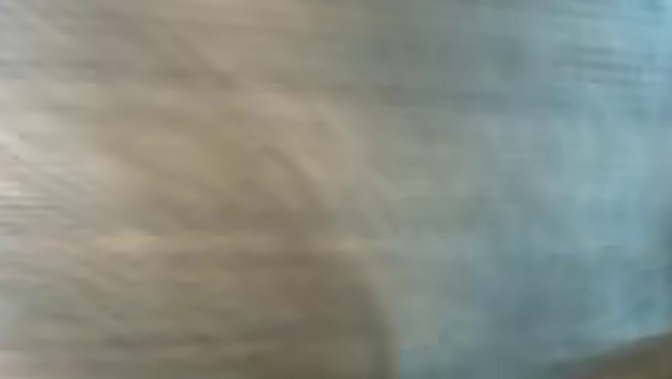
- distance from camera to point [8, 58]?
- ~6.9 cm
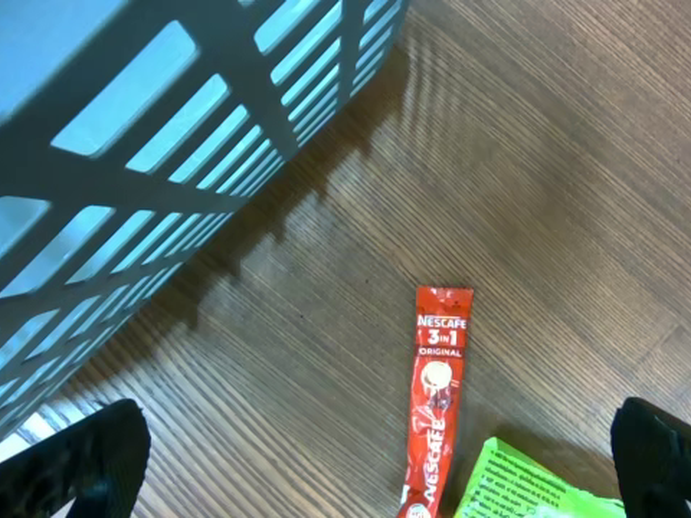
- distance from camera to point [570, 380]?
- ~28.5 cm
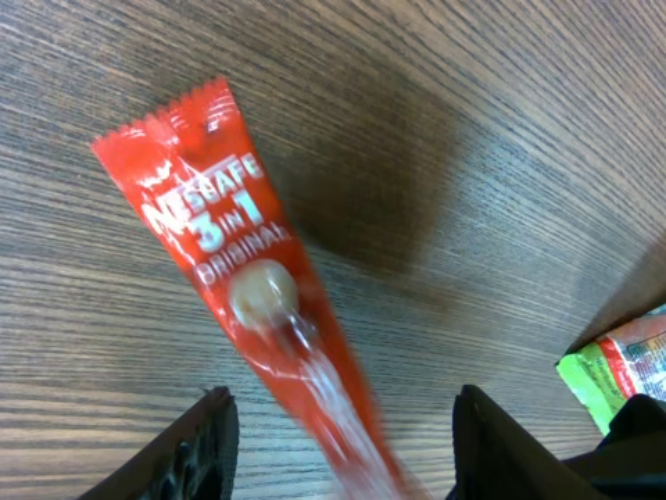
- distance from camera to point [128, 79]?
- ~10.2 cm
